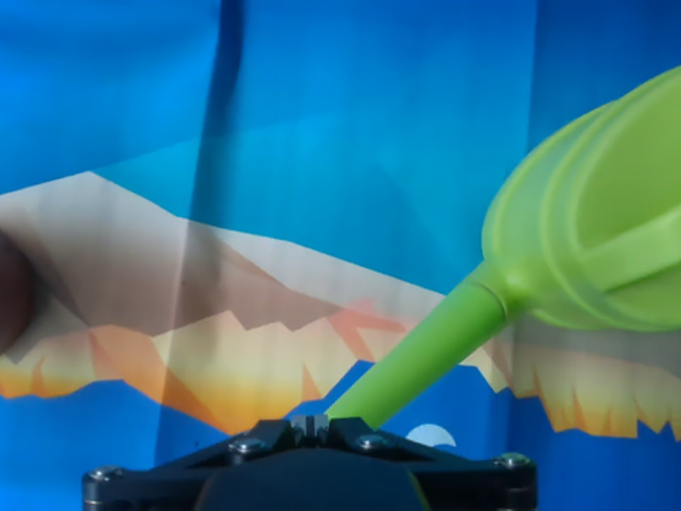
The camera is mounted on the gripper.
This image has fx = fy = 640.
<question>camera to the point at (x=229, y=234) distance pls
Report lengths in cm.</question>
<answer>43.3</answer>
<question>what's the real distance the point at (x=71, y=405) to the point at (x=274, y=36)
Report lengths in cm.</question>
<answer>28.5</answer>
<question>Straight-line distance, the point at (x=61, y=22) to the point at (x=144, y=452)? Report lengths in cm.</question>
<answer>29.8</answer>
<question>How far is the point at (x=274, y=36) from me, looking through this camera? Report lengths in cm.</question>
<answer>44.1</answer>
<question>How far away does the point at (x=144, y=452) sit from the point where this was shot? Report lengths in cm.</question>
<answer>42.5</answer>
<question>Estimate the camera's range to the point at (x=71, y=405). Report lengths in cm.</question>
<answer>42.5</answer>
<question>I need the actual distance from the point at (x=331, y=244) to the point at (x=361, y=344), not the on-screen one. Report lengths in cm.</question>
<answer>7.0</answer>
